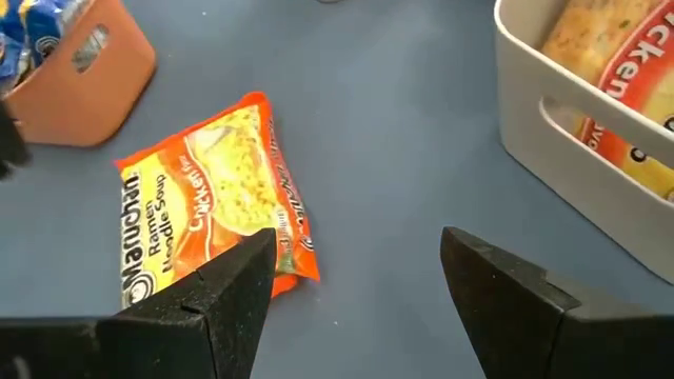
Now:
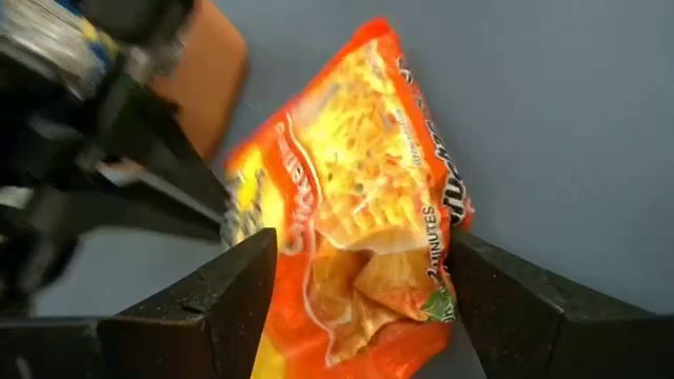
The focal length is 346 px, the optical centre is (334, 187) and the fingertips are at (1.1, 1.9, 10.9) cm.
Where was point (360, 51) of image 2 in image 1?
[246, 109]
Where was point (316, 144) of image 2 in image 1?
[212, 165]
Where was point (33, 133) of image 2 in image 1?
out of view
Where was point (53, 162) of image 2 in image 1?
out of view
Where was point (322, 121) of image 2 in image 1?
[217, 150]
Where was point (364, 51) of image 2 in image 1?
[249, 110]
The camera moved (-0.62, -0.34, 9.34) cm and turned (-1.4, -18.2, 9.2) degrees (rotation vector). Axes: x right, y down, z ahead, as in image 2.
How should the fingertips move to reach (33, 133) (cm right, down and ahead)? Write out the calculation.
Match in image 1: out of view, so can't triangulate
Estimated depth ≈ 14.1 cm
Right of the camera ≈ -12.4 cm
Down from the camera ≈ -2.3 cm
From the fingertips = (right, down, depth) - fingertips = (-12.4, -2.3, 14.1) - (1.1, 1.9, 10.9) = (-13.5, -4.2, 3.2) cm
Would the fingertips close on that exact spot? no
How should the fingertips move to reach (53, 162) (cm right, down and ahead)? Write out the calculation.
Match in image 1: out of view, so can't triangulate
Estimated depth ≈ 14.5 cm
Right of the camera ≈ -12.0 cm
Down from the camera ≈ -1.1 cm
From the fingertips = (right, down, depth) - fingertips = (-12.0, -1.1, 14.5) - (1.1, 1.9, 10.9) = (-13.1, -3.0, 3.6) cm
Would the fingertips close on that exact spot? no
